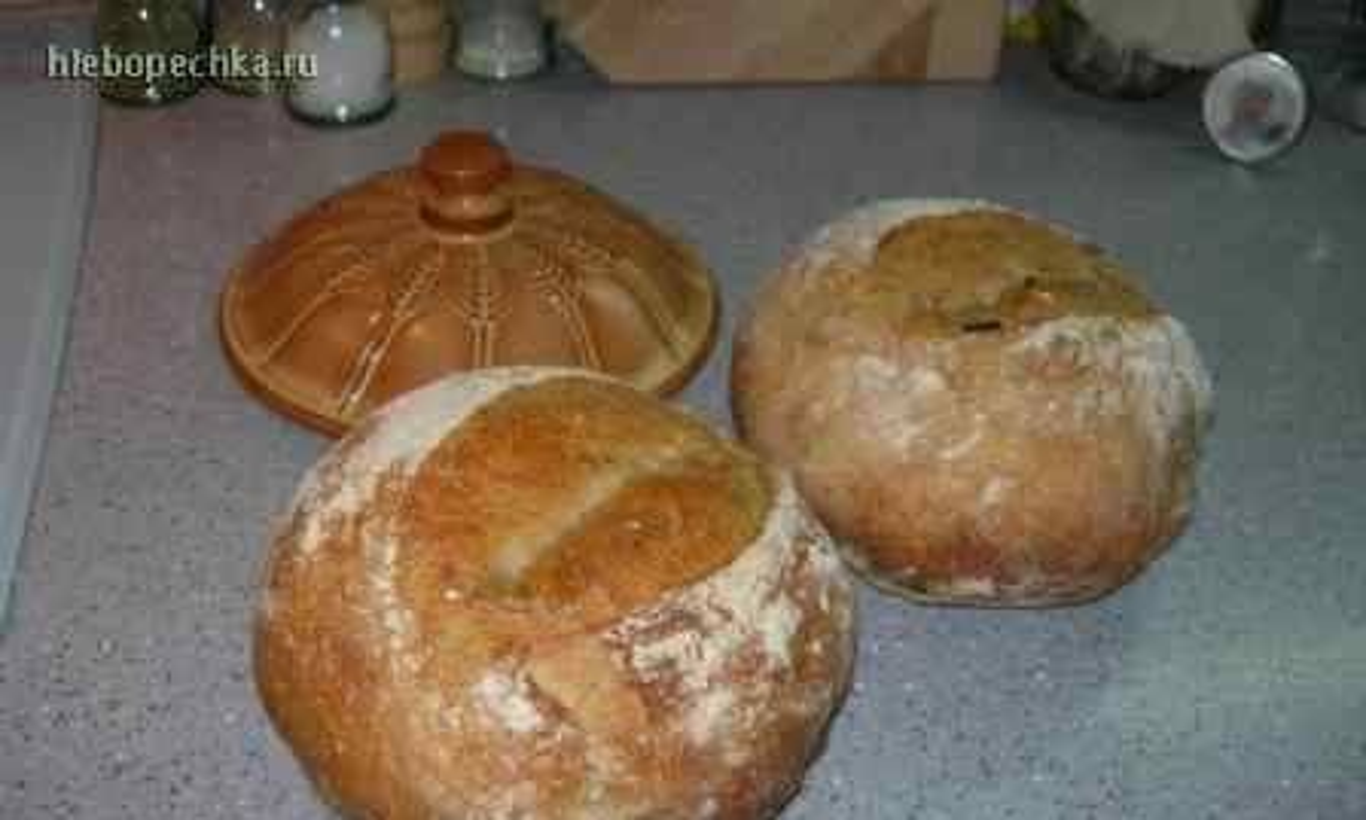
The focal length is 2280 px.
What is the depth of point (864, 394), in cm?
87.6
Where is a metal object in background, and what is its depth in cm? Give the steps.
Location: (1254, 108)
Endpoints: (1230, 156), (1285, 59)
Span in pixels = sqrt((1285 - 1230)^2 + (156 - 59)^2) = 112 px
Actual span ≈ 5.9 cm
Depth = focal length * actual span / span in pixels = 2280 * 5.9 / 112 = 120.1 cm
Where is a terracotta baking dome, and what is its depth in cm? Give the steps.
Location: (458, 285)
Endpoints: (221, 315), (702, 266)
Span in pixels = sqrt((702 - 221)^2 + (315 - 266)^2) = 483 px
Actual span ≈ 20.3 cm
Depth = focal length * actual span / span in pixels = 2280 * 20.3 / 483 = 95.8 cm
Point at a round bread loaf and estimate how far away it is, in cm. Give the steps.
Location: (550, 614)
Endpoints: (263, 595), (849, 632)
Span in pixels = sqrt((849 - 263)^2 + (632 - 595)^2) = 587 px
Actual span ≈ 20.4 cm
Depth = focal length * actual span / span in pixels = 2280 * 20.4 / 587 = 79.2 cm
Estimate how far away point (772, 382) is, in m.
0.903
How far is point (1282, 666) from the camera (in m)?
0.921
